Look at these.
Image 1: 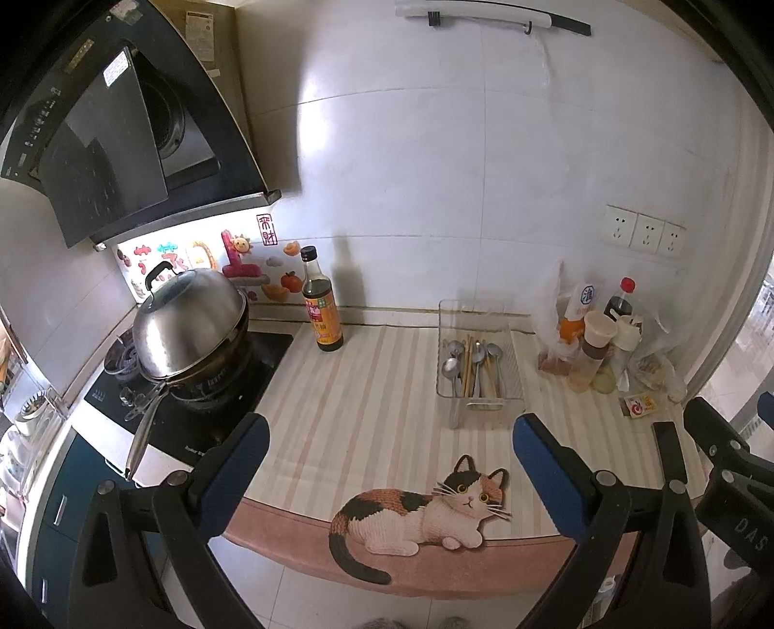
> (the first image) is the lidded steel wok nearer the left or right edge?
left
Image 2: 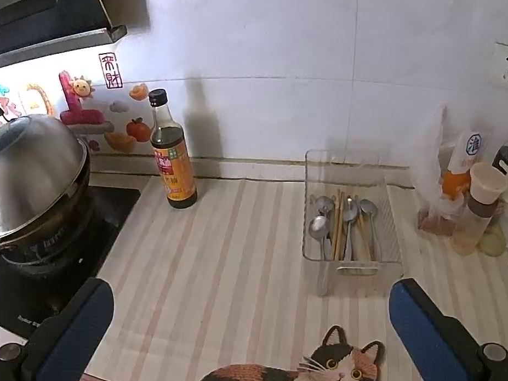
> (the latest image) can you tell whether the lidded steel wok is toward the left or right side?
left
